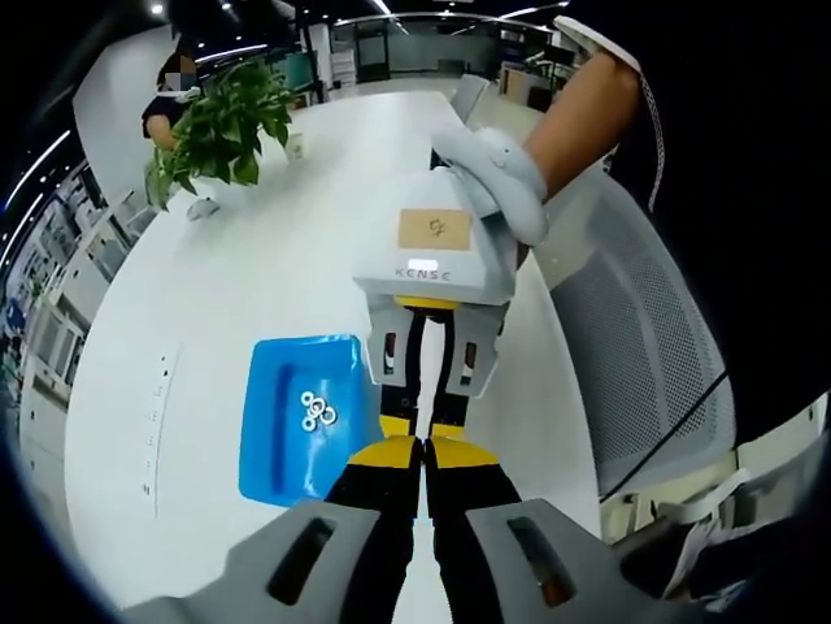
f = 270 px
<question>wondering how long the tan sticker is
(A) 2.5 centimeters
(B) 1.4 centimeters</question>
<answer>A</answer>
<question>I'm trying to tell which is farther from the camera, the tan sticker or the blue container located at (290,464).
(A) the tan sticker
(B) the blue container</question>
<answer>B</answer>
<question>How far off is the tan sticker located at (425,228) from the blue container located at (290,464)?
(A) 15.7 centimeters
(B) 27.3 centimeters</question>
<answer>B</answer>
